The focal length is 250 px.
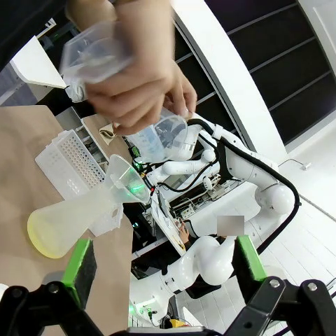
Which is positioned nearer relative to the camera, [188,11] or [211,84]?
[188,11]

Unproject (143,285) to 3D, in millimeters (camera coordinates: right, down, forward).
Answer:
(-90, 442, 884)

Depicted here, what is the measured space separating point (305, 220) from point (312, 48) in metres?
3.689

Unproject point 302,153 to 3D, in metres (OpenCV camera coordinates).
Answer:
(2.646, -0.305, 4.526)

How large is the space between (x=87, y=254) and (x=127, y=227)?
833 millimetres

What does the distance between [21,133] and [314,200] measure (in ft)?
12.140

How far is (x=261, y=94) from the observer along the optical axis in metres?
4.477

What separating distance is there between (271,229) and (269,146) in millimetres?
4074

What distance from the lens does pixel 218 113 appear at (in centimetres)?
461.2

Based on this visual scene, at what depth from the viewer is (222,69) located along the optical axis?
4083 mm

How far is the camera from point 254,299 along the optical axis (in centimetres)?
8.7

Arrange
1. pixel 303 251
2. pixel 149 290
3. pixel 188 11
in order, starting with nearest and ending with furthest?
pixel 149 290, pixel 303 251, pixel 188 11

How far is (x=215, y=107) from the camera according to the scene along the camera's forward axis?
4.573 m

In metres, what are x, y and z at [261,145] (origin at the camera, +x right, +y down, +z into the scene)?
(1.760, -0.432, 4.549)

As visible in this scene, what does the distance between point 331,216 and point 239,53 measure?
3201mm

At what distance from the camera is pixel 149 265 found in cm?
264.6

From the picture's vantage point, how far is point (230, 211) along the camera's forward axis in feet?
14.768

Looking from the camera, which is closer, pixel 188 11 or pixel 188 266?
pixel 188 266

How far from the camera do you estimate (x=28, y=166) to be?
53.3 centimetres

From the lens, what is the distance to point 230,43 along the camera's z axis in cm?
396.8

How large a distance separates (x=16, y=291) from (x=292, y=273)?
9.912 ft

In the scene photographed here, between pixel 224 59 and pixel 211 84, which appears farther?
pixel 211 84

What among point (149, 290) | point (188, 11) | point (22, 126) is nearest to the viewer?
point (22, 126)
